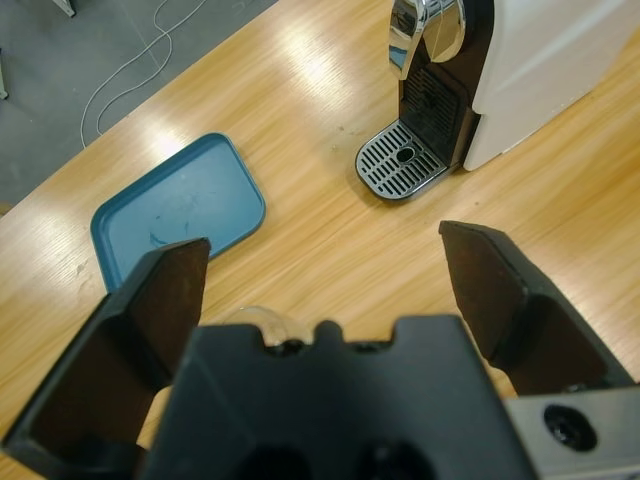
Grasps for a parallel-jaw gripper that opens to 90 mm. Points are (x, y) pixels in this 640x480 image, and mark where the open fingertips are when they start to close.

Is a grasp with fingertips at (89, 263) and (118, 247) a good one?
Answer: Yes

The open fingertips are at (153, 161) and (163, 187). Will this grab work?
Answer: Yes

